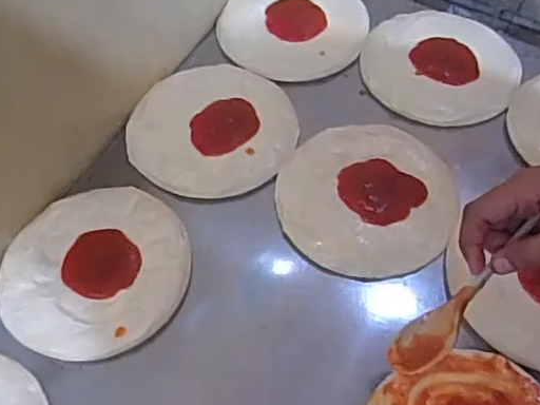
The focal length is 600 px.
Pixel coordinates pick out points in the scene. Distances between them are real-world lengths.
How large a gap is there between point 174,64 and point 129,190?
0.758ft

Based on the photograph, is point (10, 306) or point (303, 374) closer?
point (10, 306)

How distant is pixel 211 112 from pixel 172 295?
245mm

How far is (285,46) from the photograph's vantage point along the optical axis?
2.656 ft

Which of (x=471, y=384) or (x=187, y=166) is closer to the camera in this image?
(x=471, y=384)

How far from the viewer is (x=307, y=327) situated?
3.758ft

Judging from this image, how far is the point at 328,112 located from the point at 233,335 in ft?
1.703

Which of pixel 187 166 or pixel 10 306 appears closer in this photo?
pixel 10 306

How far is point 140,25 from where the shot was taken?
757mm

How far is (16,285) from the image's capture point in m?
0.610

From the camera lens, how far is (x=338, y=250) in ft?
2.076

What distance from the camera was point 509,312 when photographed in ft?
1.938

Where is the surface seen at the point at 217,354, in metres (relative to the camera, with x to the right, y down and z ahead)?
(-0.096, 0.280, 1.084)

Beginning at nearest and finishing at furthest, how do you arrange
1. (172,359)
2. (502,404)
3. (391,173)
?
(502,404) < (391,173) < (172,359)

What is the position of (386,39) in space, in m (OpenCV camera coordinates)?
(0.156, -0.219, 0.820)

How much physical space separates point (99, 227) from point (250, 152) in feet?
0.631

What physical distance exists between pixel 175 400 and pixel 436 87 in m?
0.670

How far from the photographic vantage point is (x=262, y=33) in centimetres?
82.3

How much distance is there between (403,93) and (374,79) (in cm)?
4.3

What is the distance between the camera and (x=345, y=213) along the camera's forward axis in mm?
651

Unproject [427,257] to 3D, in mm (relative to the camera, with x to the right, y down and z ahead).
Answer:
(167, 59, 638)

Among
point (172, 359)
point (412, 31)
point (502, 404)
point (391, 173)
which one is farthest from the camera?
point (172, 359)

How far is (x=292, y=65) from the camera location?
79.6 centimetres
